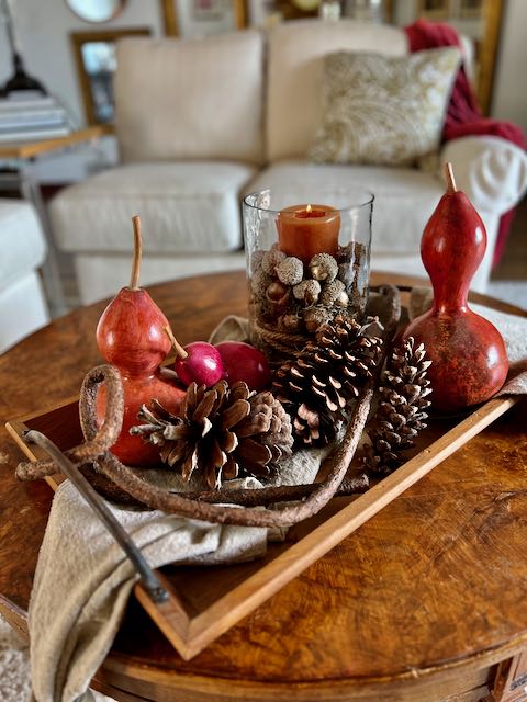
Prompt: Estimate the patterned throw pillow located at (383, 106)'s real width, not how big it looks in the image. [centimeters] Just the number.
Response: 48.5

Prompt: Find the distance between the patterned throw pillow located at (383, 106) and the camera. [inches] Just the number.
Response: 89.7

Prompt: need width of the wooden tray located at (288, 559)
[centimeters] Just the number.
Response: 32.0

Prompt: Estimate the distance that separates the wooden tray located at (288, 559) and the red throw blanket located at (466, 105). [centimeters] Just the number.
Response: 192.0

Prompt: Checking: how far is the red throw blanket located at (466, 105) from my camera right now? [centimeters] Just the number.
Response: 244.3

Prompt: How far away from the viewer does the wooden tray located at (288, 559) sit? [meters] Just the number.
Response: 0.906

